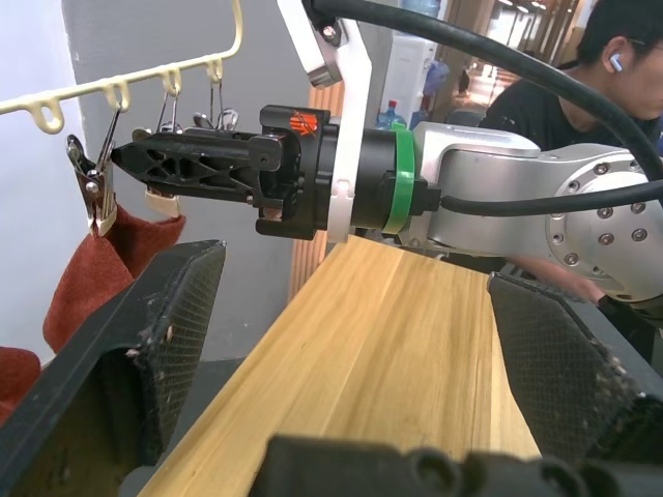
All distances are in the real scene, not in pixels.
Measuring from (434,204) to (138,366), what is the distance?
5.26 inches

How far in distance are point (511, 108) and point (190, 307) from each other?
0.927m

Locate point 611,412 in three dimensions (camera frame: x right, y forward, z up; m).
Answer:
(0.045, 0.064, -0.027)

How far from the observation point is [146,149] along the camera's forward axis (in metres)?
0.163

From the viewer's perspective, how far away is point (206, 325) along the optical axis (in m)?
0.091

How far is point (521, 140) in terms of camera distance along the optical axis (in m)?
0.178

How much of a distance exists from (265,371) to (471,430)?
0.190 metres

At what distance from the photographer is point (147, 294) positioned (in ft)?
0.229

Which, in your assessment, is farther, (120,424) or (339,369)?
(339,369)

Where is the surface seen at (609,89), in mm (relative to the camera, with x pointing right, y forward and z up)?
(550, 784, 302)

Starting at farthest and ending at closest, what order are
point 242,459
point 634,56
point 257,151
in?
1. point 634,56
2. point 242,459
3. point 257,151

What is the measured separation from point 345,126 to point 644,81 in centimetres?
85.8

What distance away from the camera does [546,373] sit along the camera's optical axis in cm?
8.0

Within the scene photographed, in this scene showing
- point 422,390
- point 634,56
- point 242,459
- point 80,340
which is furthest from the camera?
point 634,56

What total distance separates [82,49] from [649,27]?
1.014 meters

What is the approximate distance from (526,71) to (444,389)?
0.332m

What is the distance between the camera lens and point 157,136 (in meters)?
0.167

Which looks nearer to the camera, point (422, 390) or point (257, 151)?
point (257, 151)

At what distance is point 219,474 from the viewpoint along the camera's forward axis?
29.2 cm

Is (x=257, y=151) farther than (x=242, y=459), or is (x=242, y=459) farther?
(x=242, y=459)

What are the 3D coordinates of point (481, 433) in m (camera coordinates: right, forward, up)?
(0.133, 0.351, -0.164)

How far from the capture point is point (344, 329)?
0.435 metres

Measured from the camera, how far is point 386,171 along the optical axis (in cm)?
16.6
